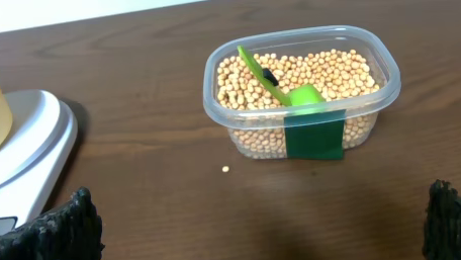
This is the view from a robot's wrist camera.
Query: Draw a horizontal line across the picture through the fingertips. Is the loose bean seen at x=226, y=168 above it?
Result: yes
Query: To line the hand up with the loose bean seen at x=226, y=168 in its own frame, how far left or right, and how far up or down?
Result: 0.028 metres left / 0.101 metres down
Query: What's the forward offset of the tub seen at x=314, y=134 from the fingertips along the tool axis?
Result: 0.155 metres
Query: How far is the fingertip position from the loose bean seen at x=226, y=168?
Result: 0.204 metres
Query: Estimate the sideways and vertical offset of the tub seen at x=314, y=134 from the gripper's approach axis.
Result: 0.045 metres right / 0.055 metres down
